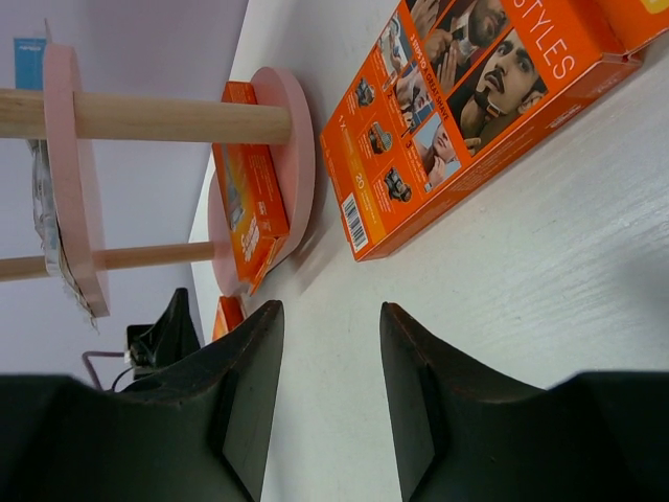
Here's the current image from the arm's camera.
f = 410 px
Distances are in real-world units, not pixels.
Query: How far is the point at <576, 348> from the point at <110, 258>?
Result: My estimate is 58.2 cm.
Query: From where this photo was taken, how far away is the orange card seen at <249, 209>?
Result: Approximately 37.0 cm.
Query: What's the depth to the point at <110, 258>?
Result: Its depth is about 57.5 cm.
